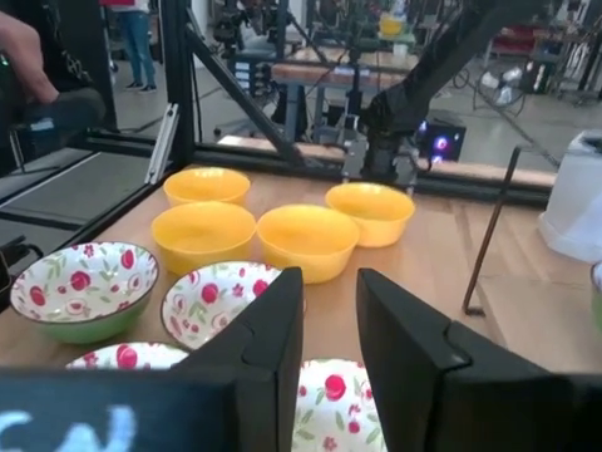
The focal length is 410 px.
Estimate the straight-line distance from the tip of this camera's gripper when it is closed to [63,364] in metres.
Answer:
0.36

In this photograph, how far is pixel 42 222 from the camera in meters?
2.33

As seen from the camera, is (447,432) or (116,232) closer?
(447,432)

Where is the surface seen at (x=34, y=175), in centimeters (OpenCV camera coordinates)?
(-193.8, -36.9, 292.3)

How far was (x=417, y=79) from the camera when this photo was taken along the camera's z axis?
58.5 centimetres

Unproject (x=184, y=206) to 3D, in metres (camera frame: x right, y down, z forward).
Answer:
(-0.162, -0.027, 0.572)

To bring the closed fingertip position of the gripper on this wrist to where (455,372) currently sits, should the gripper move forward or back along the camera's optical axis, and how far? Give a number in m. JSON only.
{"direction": "back", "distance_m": 0.050}

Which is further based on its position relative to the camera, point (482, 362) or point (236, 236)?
point (236, 236)

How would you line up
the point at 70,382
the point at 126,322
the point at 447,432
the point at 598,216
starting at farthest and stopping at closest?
1. the point at 598,216
2. the point at 126,322
3. the point at 447,432
4. the point at 70,382

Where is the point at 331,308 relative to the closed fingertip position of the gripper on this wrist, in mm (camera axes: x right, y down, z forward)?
(27, 73, 351)

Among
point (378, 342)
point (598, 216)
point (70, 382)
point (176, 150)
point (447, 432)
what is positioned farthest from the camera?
point (176, 150)

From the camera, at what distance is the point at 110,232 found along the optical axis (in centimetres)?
58.8

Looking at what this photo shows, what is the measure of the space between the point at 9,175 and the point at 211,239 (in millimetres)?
3072

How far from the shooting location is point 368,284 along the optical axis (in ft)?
0.32

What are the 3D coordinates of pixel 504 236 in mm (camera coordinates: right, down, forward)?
(300, 16, 614)

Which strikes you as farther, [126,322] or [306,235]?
[306,235]

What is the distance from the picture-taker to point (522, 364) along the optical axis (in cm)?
6.3

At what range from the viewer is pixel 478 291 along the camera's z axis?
1.589 feet

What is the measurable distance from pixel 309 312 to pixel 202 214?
0.22 m

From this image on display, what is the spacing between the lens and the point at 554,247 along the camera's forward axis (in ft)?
1.92

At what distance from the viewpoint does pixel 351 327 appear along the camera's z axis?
435 millimetres

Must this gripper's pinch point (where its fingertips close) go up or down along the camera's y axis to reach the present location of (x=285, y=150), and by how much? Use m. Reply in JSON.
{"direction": "up", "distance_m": 0.159}

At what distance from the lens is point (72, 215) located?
7.922 ft

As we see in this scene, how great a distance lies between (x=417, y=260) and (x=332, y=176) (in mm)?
264

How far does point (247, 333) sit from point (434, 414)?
3.2cm

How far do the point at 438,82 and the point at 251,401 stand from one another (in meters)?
0.59

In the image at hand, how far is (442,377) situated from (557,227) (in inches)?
24.30
